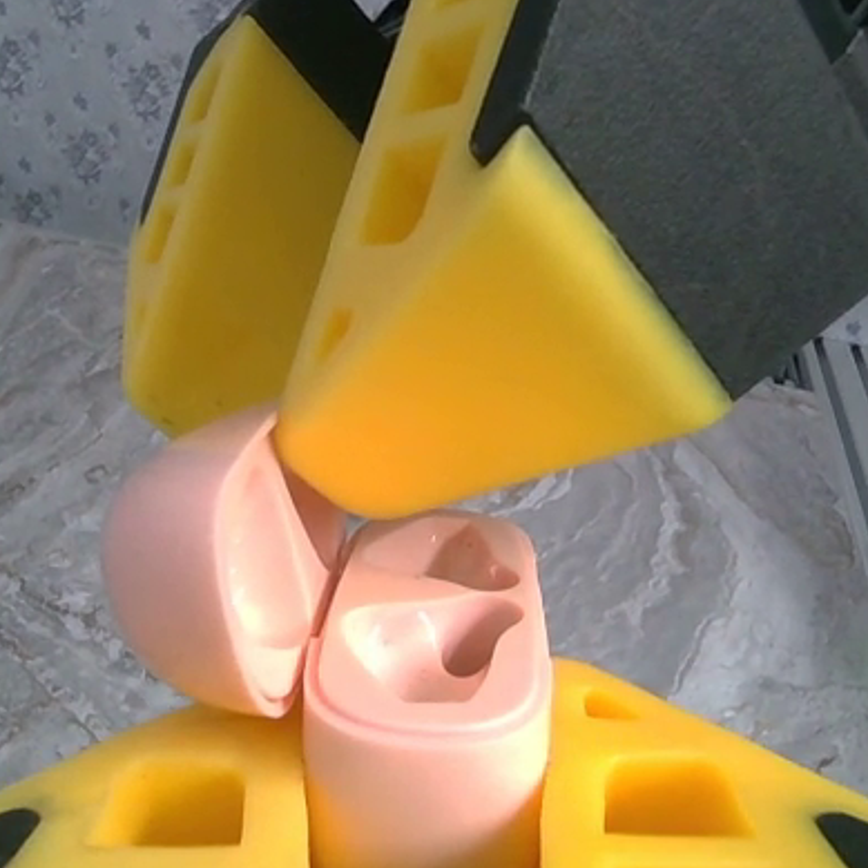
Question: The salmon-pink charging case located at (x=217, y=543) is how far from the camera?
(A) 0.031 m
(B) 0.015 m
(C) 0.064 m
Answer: (C)

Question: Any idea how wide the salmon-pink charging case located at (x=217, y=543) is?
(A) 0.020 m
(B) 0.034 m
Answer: (A)

